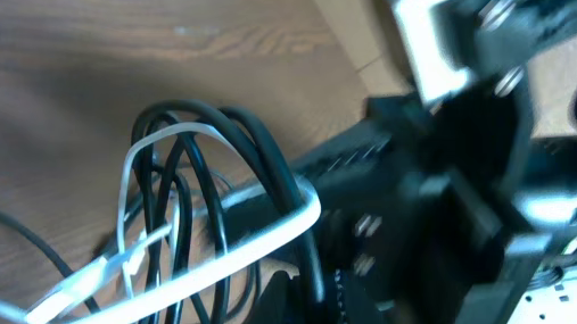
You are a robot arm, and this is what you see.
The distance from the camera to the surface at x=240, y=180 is 0.436 meters.
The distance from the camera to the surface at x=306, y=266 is 0.078 meters.
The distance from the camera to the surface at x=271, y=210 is 0.130 meters.
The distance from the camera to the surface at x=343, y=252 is 0.137 meters.
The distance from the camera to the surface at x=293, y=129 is 0.575 meters.
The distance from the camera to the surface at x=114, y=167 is 0.328 meters.
